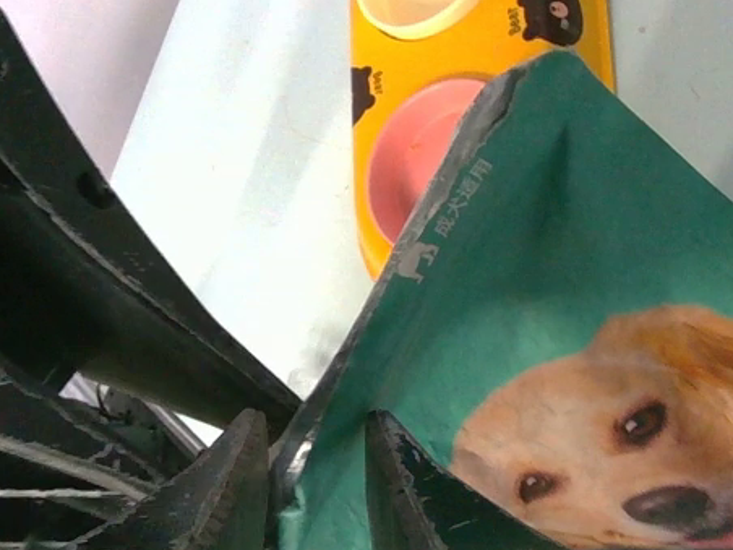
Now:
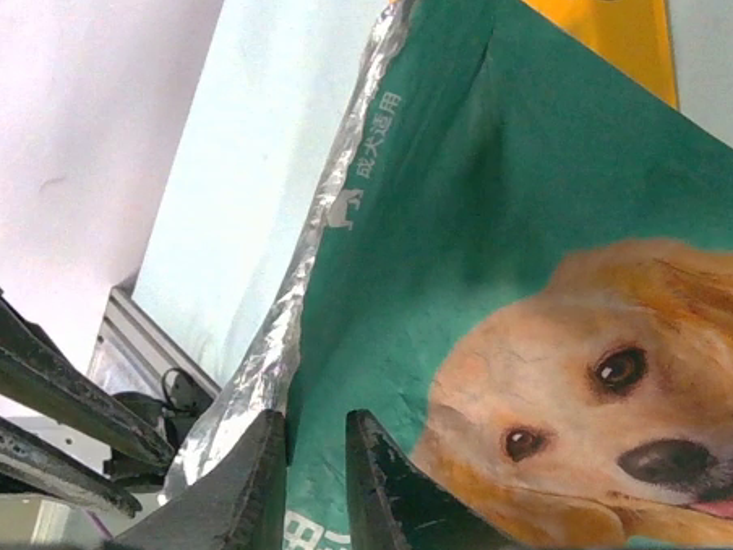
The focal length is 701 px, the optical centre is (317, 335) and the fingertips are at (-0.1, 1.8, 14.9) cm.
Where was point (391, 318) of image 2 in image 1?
[433, 369]
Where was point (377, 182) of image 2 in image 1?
[453, 241]
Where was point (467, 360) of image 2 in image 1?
[499, 411]
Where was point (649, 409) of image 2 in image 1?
[663, 459]
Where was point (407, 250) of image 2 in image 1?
[466, 303]
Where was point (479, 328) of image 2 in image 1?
[515, 382]
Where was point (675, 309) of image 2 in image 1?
[696, 369]
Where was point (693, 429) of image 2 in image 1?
[699, 476]
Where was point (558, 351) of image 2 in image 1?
[589, 405]
